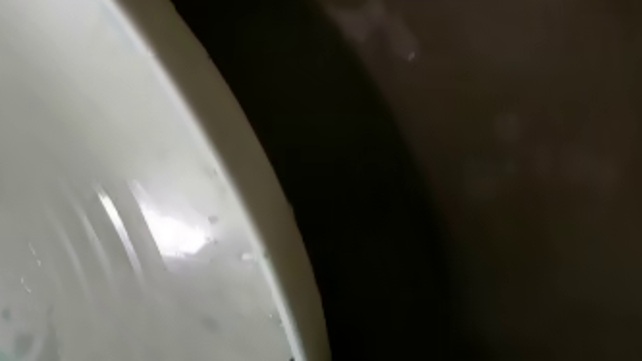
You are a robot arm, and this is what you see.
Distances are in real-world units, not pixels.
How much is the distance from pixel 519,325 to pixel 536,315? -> 0.3 cm
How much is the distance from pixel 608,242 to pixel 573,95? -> 1.9 cm
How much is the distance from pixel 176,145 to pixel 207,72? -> 1.6 cm
